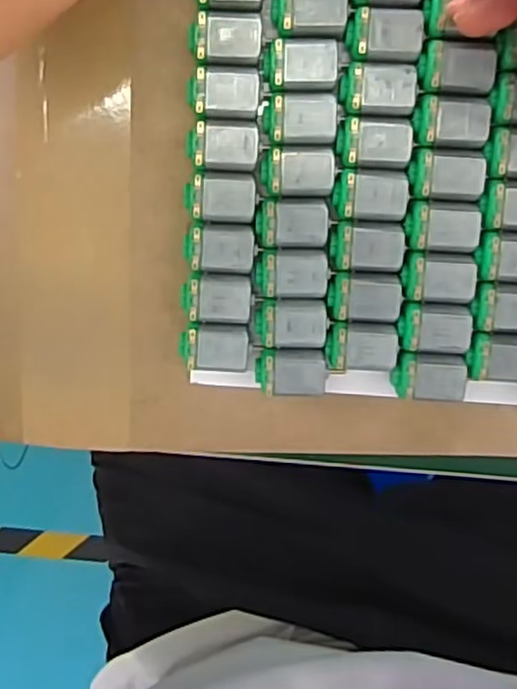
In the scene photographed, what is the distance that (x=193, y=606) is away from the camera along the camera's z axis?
1.532 feet

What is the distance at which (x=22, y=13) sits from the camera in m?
0.164

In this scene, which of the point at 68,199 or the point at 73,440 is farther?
the point at 73,440

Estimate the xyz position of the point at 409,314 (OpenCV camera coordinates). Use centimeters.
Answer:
(5.7, -1.4, 25.9)

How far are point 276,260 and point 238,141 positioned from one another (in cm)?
4.7

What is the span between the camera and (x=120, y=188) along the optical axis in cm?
25.6

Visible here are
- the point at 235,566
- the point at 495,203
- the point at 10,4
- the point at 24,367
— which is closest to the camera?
the point at 10,4

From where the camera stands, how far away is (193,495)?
0.481 metres

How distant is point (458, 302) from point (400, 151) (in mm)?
62

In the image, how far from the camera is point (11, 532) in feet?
3.702

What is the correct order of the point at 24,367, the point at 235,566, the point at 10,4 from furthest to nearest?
the point at 235,566 → the point at 24,367 → the point at 10,4

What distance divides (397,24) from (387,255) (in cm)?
8.4

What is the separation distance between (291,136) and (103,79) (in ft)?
0.253

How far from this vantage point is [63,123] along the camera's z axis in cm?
24.8

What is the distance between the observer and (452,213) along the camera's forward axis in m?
0.250

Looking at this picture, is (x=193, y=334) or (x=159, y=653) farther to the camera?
(x=159, y=653)

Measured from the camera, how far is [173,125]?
250 millimetres

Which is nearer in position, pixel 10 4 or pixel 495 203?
pixel 10 4

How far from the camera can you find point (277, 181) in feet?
0.792

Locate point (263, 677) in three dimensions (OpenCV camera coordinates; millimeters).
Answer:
(1, 161, 362)

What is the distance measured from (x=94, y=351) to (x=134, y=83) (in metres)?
0.109

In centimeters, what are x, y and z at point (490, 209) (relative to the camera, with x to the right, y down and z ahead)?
(8.5, -5.2, 24.8)

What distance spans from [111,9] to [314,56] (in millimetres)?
81
